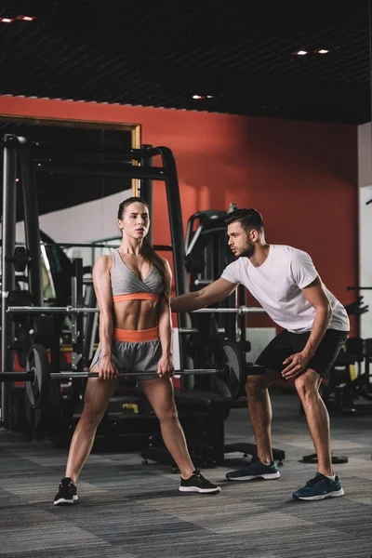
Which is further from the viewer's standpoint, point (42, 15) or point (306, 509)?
point (42, 15)

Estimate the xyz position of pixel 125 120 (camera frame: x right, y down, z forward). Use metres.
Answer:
(-0.61, -1.59, 8.67)

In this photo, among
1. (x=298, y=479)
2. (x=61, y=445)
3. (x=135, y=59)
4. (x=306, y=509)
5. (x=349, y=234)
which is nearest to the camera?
(x=306, y=509)

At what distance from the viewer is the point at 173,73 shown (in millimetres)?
7770

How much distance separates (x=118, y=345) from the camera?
3.86 meters

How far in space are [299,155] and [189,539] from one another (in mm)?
6914

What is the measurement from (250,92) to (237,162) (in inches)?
42.0

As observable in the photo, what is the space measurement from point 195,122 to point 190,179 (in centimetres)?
60

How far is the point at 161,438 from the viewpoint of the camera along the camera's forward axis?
201 inches

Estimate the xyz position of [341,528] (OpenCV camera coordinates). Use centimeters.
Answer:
(60, 96, 335)

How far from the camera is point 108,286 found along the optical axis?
3854 millimetres

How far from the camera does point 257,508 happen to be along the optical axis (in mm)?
3762

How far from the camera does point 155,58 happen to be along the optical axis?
7.38 metres

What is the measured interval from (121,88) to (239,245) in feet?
14.6

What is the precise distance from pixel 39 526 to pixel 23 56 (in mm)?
4835

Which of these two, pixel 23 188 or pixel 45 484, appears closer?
pixel 45 484

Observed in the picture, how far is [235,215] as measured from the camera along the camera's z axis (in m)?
4.12

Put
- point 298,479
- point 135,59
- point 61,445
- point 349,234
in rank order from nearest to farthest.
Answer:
point 298,479, point 61,445, point 135,59, point 349,234

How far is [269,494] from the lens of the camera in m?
4.09

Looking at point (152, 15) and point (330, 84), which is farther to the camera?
point (330, 84)

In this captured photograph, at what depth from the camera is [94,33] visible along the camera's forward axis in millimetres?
6758

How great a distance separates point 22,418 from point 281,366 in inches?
99.3

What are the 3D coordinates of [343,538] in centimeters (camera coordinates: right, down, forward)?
(58, 95, 320)
